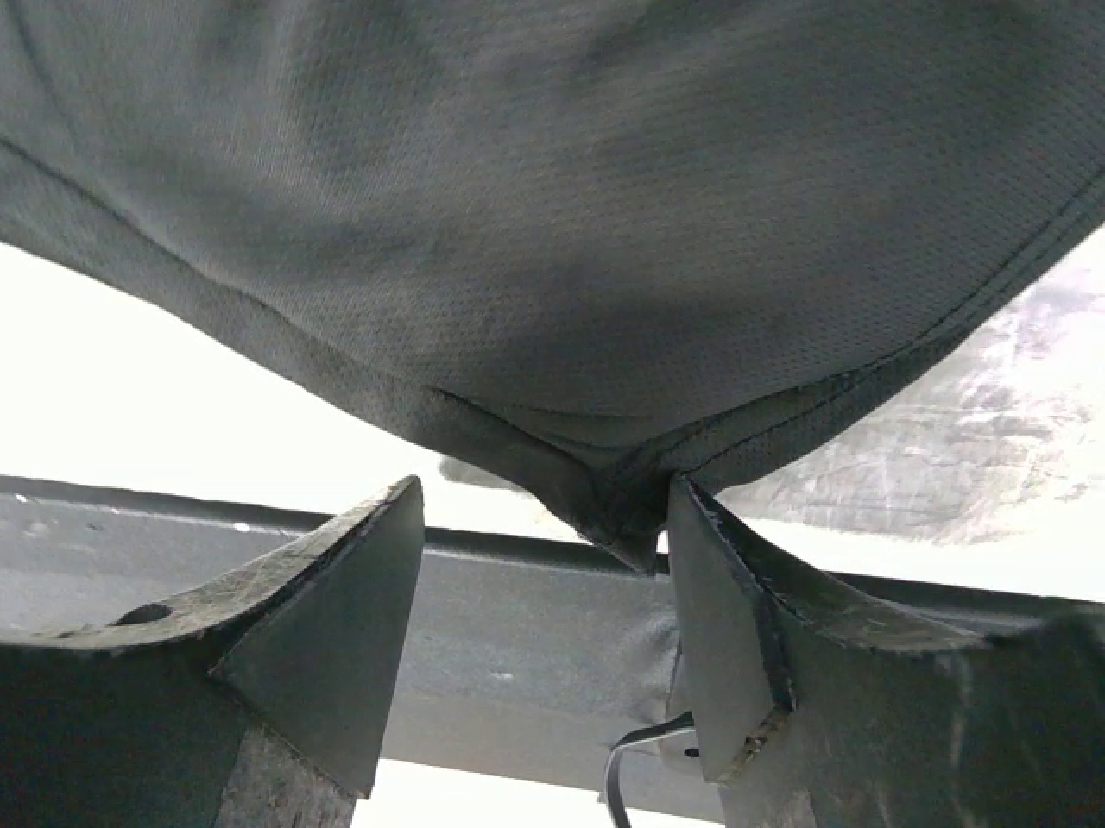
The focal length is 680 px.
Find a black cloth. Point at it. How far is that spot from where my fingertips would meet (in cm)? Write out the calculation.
Where the fingertips would meet: pixel (542, 495), depth ≈ 14.9 cm
Black cloth: pixel (599, 249), depth ≈ 11.7 cm
Ahead = object depth − fingertip depth = 11.7 − 14.9 = -3.2 cm
Right of the fingertips ≈ 1.1 cm
Down from the fingertips ≈ -4.6 cm
Straight-line distance = √(ahead² + right² + down²) = √((-3.2)² + 1.1² + (-4.6)²) = 5.7 cm
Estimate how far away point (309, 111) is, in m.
0.109
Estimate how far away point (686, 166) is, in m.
0.108
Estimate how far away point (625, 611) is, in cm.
17.8
